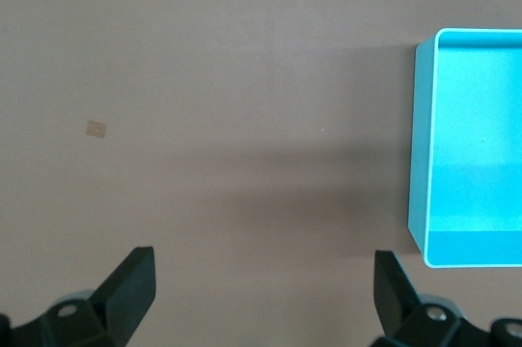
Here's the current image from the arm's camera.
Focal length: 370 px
How far sideways must you move the gripper to be aligned with the cyan bin near (421, 179) (centimeters)? Just the number. Positive means right. +19.7
Along the gripper's forward direction, how far do the fingertips have left to the cyan bin near (421, 179) (centimeters)? Just the number. 36.0
